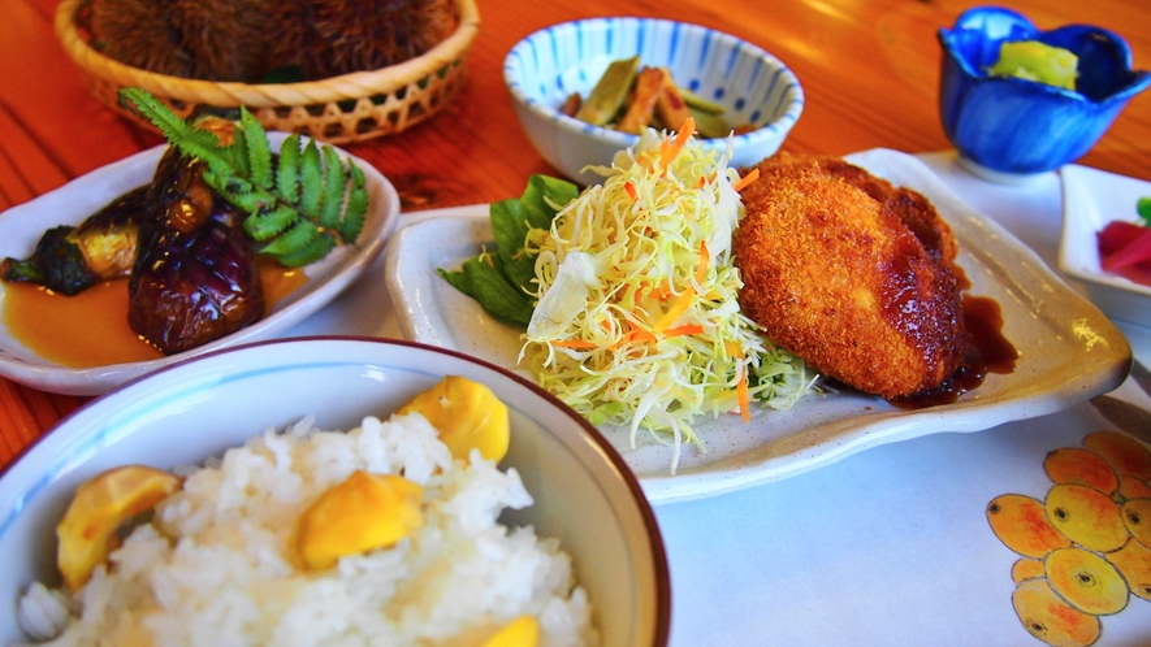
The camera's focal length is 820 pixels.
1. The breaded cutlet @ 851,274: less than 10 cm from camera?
nope
